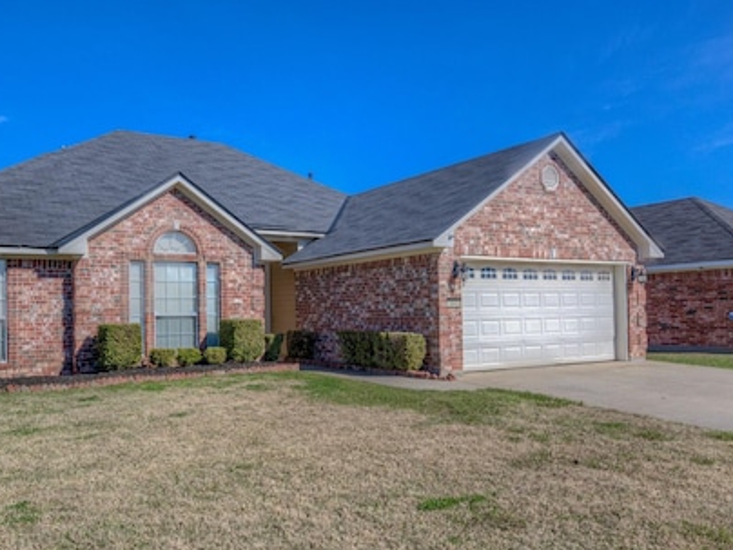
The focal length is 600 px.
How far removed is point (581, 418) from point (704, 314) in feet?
44.9

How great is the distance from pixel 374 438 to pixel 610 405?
450 centimetres

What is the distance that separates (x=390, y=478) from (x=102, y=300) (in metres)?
9.82

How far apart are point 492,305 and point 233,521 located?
432 inches

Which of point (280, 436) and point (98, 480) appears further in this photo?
point (280, 436)

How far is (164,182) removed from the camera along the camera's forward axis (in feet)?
45.4

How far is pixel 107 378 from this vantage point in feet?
37.9

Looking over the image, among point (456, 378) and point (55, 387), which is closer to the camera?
point (55, 387)

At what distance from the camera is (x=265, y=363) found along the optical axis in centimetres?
1403

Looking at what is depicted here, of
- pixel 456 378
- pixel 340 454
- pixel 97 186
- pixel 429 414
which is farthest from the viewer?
pixel 97 186

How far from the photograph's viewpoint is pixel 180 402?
31.5ft

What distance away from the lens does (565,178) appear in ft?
51.5

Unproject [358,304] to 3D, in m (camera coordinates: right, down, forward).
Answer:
(-0.25, 0.76, 15.26)

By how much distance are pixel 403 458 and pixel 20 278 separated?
1027cm

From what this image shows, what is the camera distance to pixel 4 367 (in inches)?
477

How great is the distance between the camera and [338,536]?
4.17 metres

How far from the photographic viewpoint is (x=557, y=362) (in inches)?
610

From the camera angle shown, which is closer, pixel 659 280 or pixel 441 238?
pixel 441 238

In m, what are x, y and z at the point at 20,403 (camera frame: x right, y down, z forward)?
(-5.82, 2.17, 9.30)

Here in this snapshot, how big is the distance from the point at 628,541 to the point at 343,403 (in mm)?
5675

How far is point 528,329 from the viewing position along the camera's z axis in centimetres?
1519

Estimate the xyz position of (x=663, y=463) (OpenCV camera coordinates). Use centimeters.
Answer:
(295, 192, 632)

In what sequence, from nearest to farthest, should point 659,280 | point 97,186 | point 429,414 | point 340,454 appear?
point 340,454 → point 429,414 → point 97,186 → point 659,280
